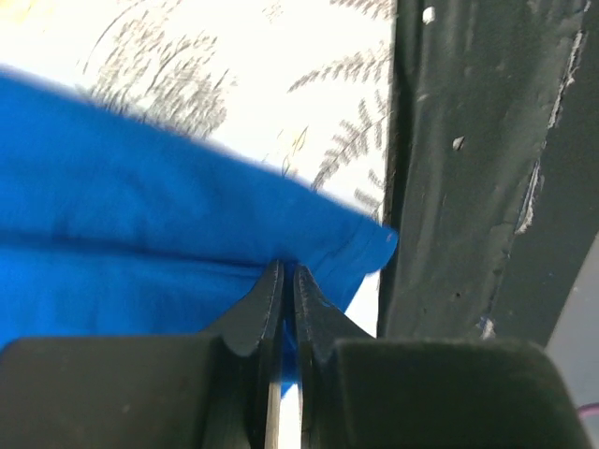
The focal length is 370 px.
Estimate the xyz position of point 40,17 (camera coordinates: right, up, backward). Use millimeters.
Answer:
(-67, 56, -96)

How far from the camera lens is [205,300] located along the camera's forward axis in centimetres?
14.5

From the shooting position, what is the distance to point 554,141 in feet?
0.52

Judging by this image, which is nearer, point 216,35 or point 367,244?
point 216,35

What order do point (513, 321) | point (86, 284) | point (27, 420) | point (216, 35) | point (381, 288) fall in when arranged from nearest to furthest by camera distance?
point (27, 420) < point (216, 35) < point (86, 284) < point (381, 288) < point (513, 321)

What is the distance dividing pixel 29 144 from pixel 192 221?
5.4cm

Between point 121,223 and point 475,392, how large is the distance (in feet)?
0.40

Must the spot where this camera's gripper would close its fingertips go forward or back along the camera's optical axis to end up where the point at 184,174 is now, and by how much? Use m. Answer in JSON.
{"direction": "back", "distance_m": 0.025}

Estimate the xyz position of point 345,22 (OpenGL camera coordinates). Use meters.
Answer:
(0.017, 0.065, -0.115)

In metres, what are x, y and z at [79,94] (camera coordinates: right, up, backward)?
(-0.063, 0.040, -0.107)

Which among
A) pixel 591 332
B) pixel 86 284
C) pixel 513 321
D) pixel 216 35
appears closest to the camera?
pixel 216 35

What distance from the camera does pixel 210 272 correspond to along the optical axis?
0.463ft

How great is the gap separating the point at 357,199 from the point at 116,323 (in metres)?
0.11

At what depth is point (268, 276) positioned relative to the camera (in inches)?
4.96

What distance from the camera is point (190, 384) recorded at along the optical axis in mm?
36

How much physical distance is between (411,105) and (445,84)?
0.01m

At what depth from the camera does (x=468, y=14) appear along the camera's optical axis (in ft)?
0.41

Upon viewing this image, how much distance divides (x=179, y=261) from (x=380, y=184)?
0.277ft

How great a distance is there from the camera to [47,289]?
131 mm

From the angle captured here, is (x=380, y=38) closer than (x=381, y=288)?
Yes

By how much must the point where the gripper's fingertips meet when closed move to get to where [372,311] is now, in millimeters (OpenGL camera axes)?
(42, -24, -35)

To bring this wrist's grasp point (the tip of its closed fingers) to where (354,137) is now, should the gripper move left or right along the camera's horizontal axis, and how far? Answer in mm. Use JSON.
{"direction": "right", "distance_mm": 24}

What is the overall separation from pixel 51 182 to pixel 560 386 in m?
0.14

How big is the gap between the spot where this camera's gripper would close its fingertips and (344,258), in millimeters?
24

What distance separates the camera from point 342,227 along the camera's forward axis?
147mm

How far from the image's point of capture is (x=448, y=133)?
0.15 metres

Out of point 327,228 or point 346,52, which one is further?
point 327,228
